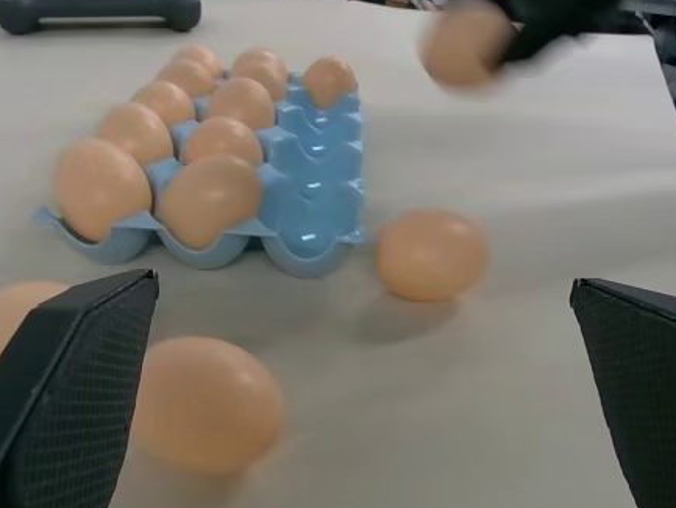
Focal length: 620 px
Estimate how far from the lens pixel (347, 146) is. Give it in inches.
14.0 inches
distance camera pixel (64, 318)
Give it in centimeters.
7.4 centimeters
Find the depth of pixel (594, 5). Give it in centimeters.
29.9 centimeters
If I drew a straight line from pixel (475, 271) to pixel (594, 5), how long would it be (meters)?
0.152 meters
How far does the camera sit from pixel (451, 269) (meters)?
0.246 meters
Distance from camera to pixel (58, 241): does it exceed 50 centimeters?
no
